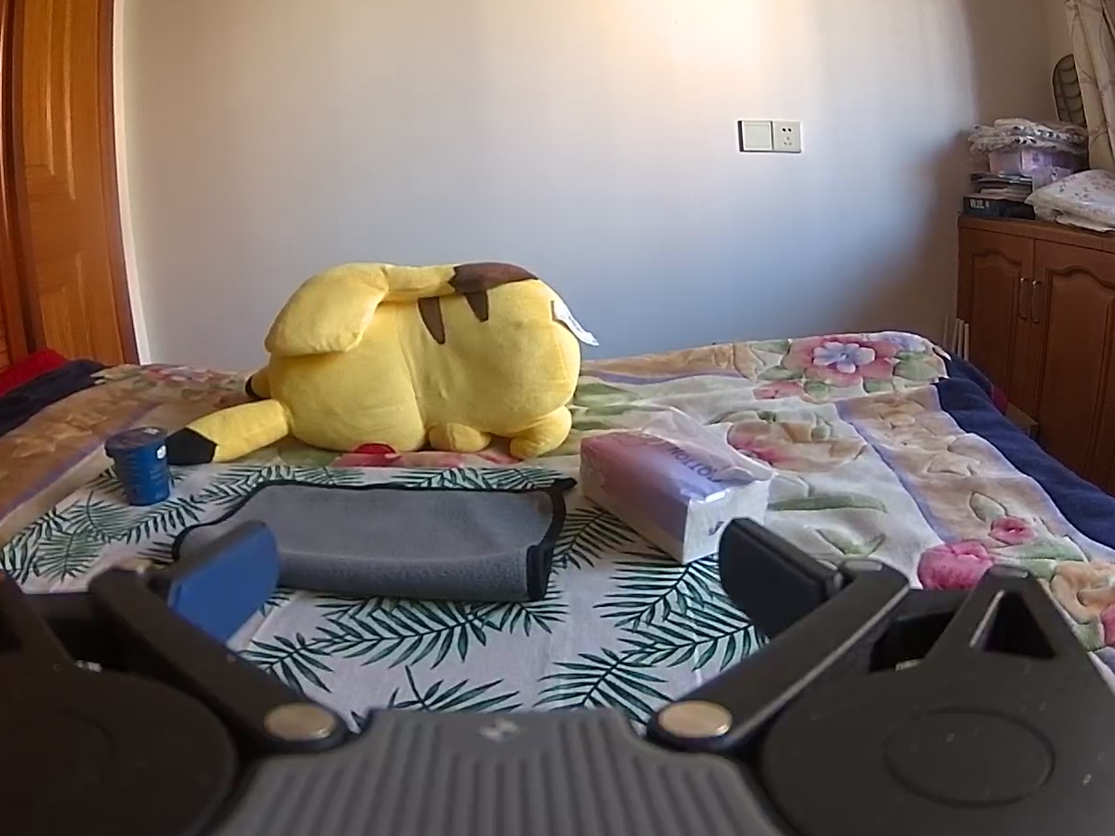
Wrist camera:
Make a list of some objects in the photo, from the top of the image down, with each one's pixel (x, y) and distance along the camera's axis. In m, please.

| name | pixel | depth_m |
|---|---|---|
| white wall socket | [787, 136] | 1.543 |
| wooden door | [995, 268] | 1.342 |
| yellow plush toy | [459, 358] | 0.751 |
| blue can | [139, 455] | 0.574 |
| gray folded cloth | [367, 540] | 0.508 |

